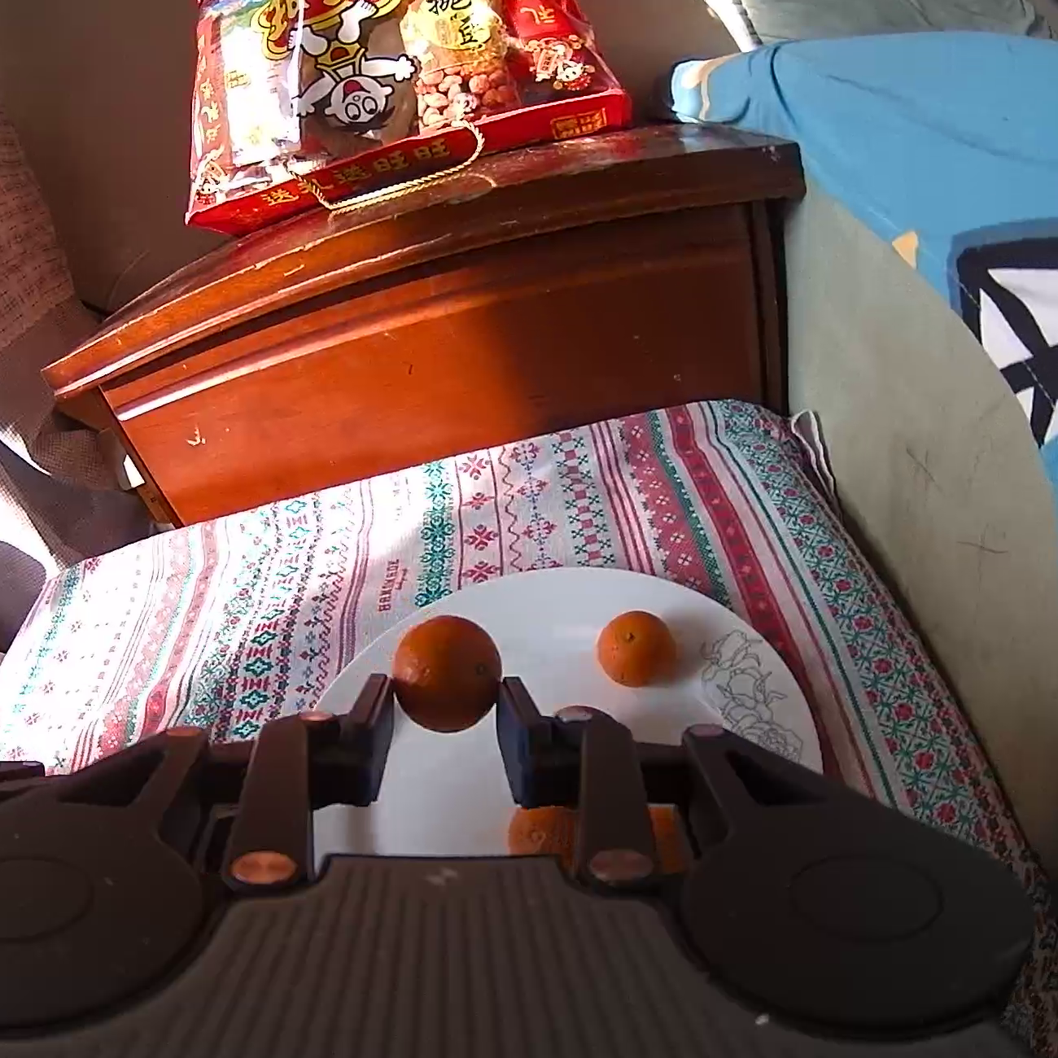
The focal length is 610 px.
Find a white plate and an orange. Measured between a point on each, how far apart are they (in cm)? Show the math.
White plate: at (447, 802), depth ~ 21.7 cm
Orange: at (636, 644), depth ~ 21.6 cm
Gap across the image ~ 9.3 cm
Depth gap = 21.7 - 21.6 = 0.1 cm
Straight-line distance = sqrt(gap across the image**2 + depth gap**2) = sqrt(9.3**2 + 0.1**2) = 9.3 cm
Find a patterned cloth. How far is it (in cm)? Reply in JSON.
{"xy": [225, 626], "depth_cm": 34.2}
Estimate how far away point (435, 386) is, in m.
0.353
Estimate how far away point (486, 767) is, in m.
0.224
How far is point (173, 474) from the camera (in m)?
0.419
